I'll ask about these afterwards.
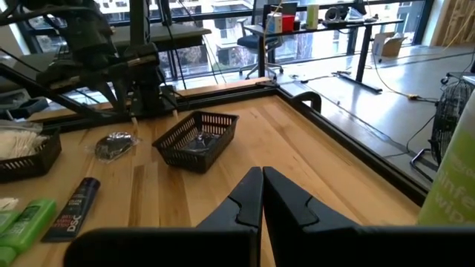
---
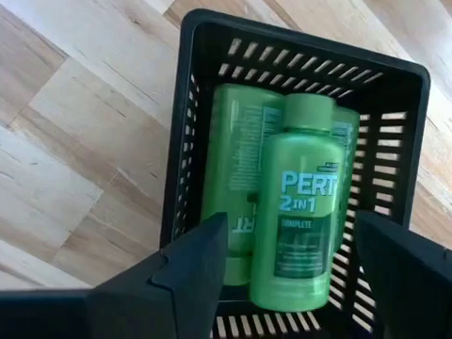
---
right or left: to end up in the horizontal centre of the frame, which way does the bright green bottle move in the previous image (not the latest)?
right
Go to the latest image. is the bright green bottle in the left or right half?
right
